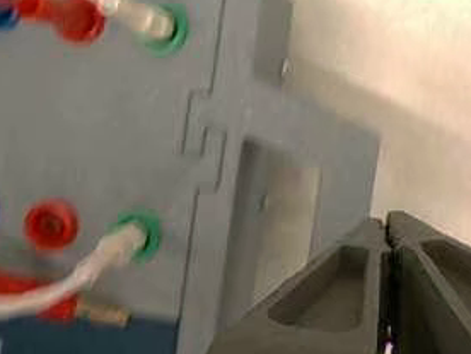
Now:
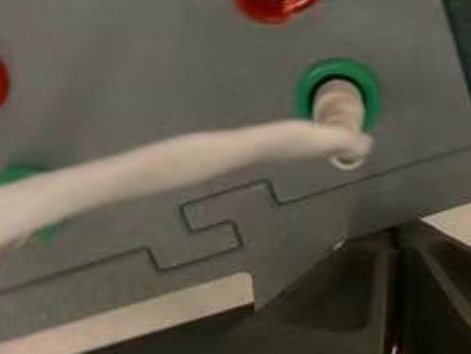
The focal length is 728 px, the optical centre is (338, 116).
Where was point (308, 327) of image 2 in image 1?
on the gripper
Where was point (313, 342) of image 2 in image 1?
on the gripper
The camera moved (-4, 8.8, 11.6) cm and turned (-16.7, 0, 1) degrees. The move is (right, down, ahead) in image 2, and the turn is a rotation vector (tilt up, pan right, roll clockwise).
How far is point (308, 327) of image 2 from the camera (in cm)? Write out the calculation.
In image 1: it moves with the camera, so can't triangulate
Depth ≈ 8.8 cm
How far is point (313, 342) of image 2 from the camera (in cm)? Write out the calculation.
In image 1: it moves with the camera, so can't triangulate
Depth ≈ 8.3 cm
